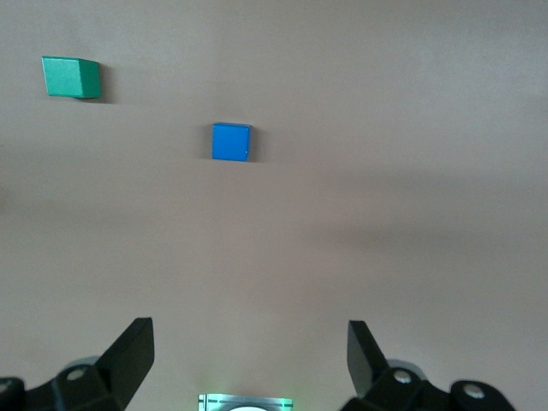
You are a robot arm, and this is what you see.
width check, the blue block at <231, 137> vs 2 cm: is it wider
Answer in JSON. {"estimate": true}
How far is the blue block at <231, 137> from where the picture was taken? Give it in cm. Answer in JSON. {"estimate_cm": 47.1}
